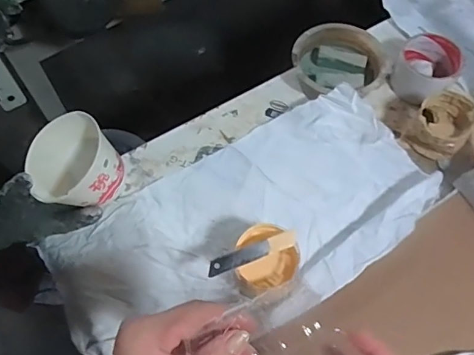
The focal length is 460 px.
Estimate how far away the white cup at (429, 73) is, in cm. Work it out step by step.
Endpoints: (445, 37), (403, 101)
Real size ≈ 10.2 cm
Size in the image = √((445 − 403)² + (101 − 37)²) = 77 px
Distance from the camera = focal length × real size / size in the image = 460 × 10.2 / 77 = 60.9 cm
